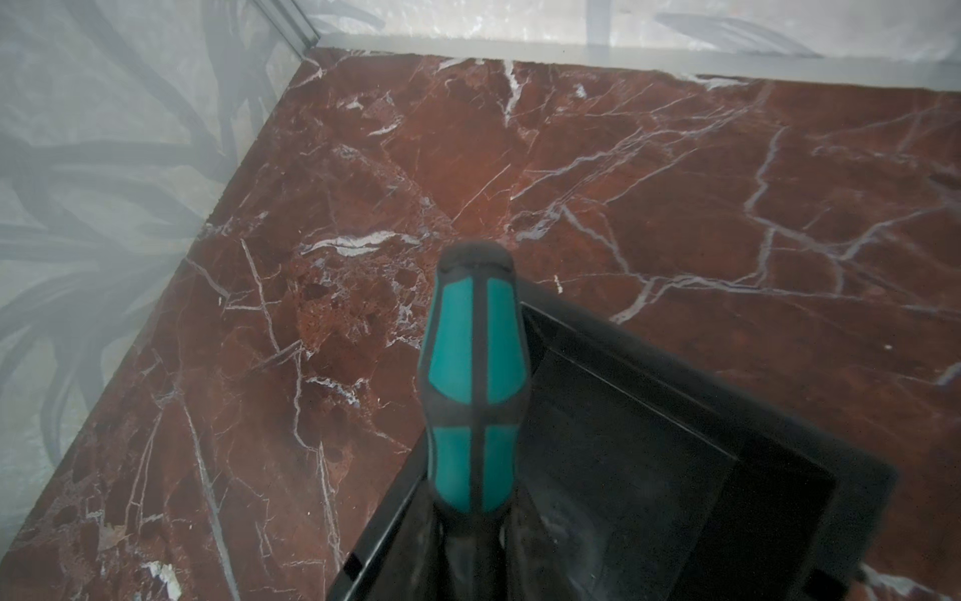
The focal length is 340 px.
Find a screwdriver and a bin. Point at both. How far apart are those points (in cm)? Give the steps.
Screwdriver: pixel (473, 395), depth ≈ 6.8 cm
Bin: pixel (728, 422), depth ≈ 10.2 cm
Difference across the image ≈ 8.0 cm
Depth difference = 10.2 - 6.8 = 3.4 cm
Straight-line distance = √(difference across the image² + depth difference²) = √(8.0² + 3.4²) = 8.7 cm
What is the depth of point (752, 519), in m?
0.12
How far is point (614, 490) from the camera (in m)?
0.17
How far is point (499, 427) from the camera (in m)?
0.07
